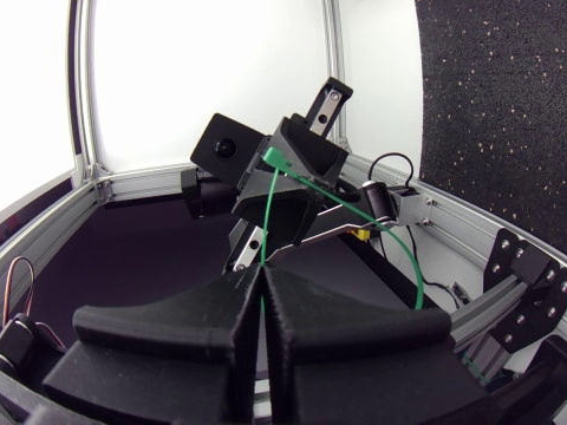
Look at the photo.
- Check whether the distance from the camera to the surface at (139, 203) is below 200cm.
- nope
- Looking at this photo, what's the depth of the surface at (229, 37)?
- 62.8cm
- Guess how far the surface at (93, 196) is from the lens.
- 61.7cm
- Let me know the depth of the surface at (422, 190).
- 46.0cm
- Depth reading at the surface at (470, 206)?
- 36.3cm
